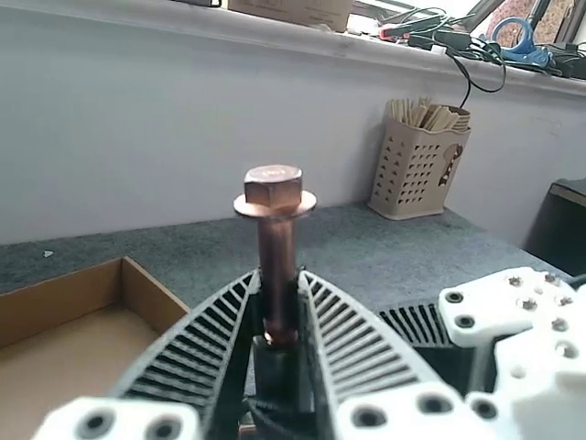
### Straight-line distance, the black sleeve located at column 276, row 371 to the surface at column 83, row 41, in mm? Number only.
412

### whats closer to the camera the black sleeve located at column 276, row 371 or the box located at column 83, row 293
black sleeve

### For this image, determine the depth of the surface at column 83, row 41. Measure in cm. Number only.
41

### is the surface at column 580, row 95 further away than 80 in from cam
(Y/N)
N

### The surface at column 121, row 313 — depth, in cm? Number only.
39

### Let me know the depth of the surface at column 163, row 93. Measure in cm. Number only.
47

